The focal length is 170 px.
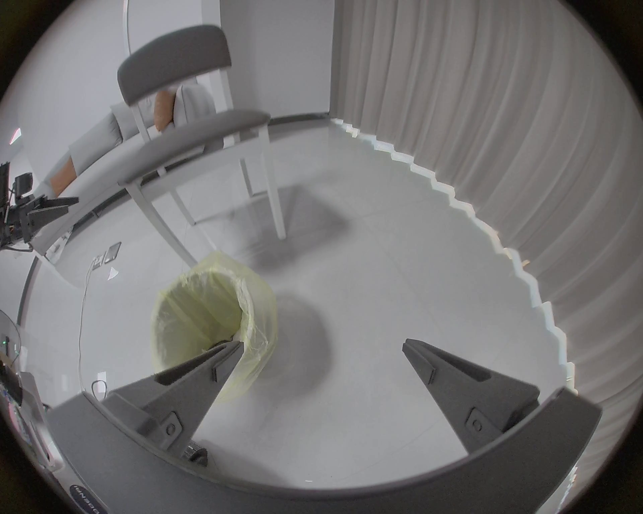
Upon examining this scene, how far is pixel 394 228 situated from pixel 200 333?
790mm

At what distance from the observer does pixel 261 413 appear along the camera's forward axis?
35.0cm

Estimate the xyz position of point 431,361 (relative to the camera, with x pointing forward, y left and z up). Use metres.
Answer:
(0.067, -0.053, -0.049)

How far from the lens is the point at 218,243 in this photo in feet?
2.208

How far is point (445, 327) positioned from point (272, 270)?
0.633m

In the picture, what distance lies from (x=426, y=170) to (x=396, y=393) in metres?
1.307

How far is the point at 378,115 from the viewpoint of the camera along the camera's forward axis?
3.936 feet

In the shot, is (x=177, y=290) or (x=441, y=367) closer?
(x=441, y=367)

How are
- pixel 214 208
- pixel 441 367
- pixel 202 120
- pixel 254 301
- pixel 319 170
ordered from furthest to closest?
1. pixel 319 170
2. pixel 214 208
3. pixel 202 120
4. pixel 254 301
5. pixel 441 367

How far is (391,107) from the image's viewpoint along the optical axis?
3.381 ft

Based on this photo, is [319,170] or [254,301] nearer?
[254,301]

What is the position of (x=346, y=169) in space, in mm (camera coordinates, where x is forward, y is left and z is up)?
(1030, -160, 565)

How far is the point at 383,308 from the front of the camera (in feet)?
1.739

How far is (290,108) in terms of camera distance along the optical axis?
62.53 inches

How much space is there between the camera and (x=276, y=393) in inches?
15.14

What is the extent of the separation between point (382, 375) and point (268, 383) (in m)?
0.313

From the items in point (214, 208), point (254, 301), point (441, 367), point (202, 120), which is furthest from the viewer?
point (214, 208)

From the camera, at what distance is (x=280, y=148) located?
1.245 meters

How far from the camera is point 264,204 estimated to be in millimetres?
816

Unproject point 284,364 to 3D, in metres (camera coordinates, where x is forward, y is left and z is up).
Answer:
(0.432, 0.102, -0.295)

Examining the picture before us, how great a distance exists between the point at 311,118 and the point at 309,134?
0.595 m

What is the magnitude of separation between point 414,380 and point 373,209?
0.712 metres

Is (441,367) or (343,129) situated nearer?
(441,367)
